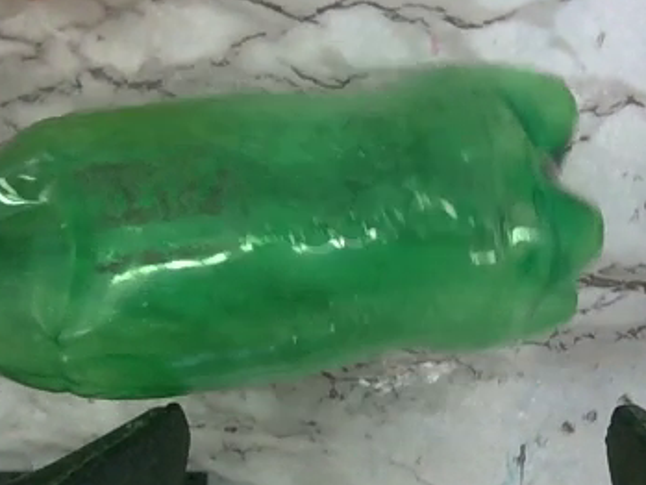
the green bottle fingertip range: 5.4 centimeters.
